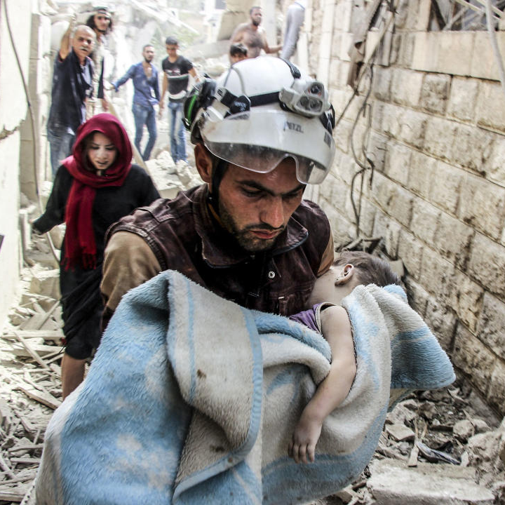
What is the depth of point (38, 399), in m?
4.66
